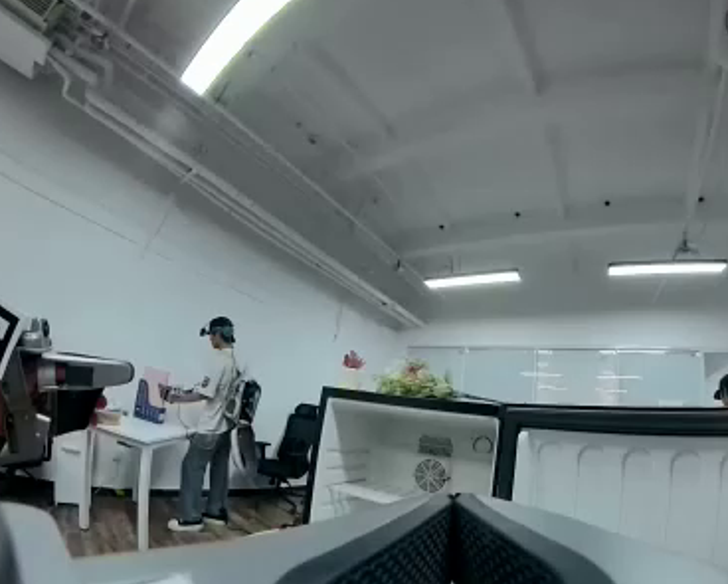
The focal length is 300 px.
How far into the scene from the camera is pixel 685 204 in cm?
221.0

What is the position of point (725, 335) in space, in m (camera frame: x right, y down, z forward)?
(4.932, 0.294, 2.209)

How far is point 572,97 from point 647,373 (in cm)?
369.5

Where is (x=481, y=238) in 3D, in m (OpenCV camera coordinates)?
(1.606, -0.804, 4.040)

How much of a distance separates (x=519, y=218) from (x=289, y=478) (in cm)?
434.2

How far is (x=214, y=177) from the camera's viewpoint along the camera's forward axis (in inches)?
114.72

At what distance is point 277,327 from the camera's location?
3.974 meters

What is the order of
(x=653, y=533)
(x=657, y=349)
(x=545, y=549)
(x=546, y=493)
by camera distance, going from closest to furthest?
(x=545, y=549) → (x=653, y=533) → (x=546, y=493) → (x=657, y=349)

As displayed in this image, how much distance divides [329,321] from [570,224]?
3631 mm

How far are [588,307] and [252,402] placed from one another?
468.4cm

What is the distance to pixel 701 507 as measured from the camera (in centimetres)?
12.9

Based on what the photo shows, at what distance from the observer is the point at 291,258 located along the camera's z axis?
13.875 ft

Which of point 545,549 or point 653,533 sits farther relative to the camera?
point 653,533

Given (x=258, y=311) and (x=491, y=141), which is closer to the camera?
(x=491, y=141)

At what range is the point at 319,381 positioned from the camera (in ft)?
14.092

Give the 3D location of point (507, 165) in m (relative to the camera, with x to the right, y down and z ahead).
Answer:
(1.487, -1.478, 3.046)

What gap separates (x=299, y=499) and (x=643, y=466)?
3993mm

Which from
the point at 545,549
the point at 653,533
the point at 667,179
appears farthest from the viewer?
the point at 667,179

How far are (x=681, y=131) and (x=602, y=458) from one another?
3.429m

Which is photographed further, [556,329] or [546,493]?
[556,329]

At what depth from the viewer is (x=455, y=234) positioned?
4348mm

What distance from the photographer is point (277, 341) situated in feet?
12.970

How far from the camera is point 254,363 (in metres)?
3.655
